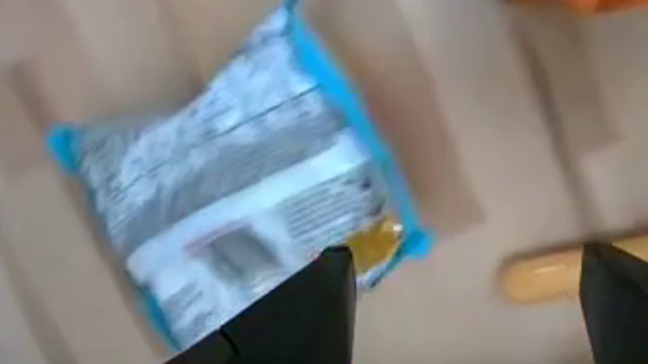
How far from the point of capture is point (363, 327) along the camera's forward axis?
284mm

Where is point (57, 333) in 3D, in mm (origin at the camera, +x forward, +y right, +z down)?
(340, -130, 75)

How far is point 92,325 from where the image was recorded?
0.33m

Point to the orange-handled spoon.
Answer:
(641,259)

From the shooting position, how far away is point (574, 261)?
0.784 feet

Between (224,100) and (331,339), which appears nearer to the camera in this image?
(331,339)

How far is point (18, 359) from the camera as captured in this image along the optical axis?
0.35 m

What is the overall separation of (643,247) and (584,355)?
0.06 metres

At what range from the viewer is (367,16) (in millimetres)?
247

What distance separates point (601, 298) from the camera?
103 millimetres

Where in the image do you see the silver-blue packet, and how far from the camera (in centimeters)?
(239,206), 23.9 centimeters

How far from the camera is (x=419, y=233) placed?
240mm

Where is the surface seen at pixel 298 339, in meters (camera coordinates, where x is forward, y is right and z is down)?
(0.075, -0.003, 0.018)

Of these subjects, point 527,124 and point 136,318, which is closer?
point 527,124

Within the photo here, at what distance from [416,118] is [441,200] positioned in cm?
3.5

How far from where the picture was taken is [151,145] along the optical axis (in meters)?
0.25

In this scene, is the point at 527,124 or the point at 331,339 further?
the point at 527,124

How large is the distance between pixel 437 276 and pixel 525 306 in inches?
1.51

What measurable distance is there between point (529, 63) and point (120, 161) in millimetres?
160
